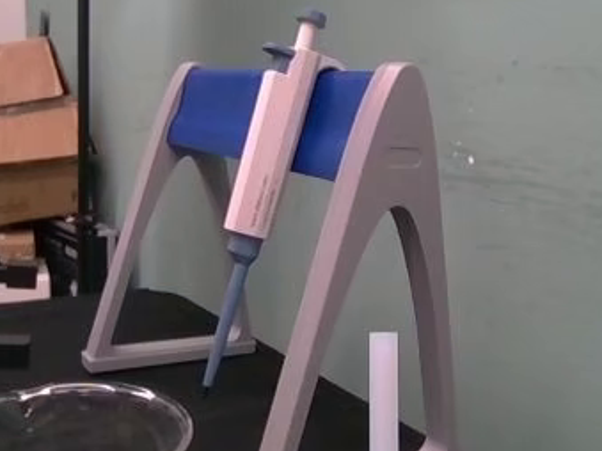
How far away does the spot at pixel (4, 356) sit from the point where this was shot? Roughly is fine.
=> 39 cm
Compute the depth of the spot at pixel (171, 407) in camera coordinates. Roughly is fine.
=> 29 cm
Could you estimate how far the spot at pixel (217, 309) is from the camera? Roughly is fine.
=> 144 cm
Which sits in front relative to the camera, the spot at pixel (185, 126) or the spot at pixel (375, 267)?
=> the spot at pixel (185, 126)
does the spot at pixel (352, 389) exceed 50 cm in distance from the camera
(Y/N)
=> Y
